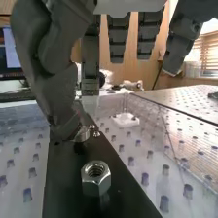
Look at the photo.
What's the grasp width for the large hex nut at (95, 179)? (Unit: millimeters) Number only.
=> 18
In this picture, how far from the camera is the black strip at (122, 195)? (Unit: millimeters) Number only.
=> 93
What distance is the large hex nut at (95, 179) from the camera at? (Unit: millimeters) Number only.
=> 79
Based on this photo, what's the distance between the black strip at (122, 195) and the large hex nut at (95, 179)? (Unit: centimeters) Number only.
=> 2.5
